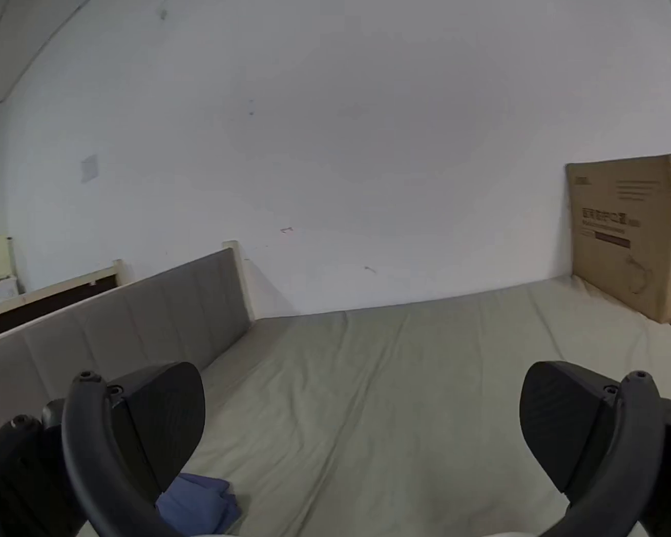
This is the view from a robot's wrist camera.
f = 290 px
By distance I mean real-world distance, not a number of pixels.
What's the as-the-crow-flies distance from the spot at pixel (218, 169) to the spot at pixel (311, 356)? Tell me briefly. Around 924 millimeters, point to point.
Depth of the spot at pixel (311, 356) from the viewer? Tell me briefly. 922 millimeters, roughly.
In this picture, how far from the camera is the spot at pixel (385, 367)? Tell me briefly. Roughly 780 millimeters.
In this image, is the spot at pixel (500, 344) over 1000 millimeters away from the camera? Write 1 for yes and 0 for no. 0
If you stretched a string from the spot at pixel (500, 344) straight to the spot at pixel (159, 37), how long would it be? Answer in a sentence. The distance is about 2196 millimeters.
